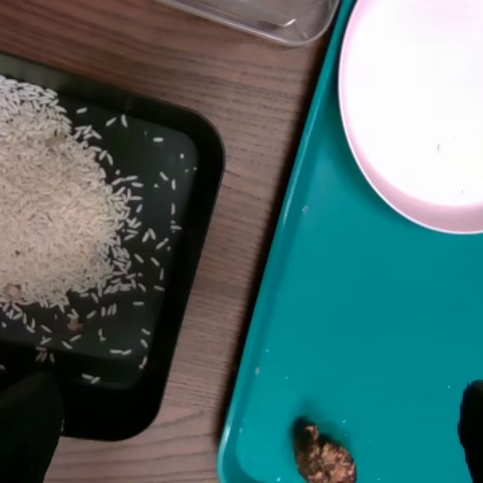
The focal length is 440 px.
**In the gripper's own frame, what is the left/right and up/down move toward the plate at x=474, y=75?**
right by 0.138 m, then up by 0.046 m

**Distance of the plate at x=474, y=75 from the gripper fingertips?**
0.273 m

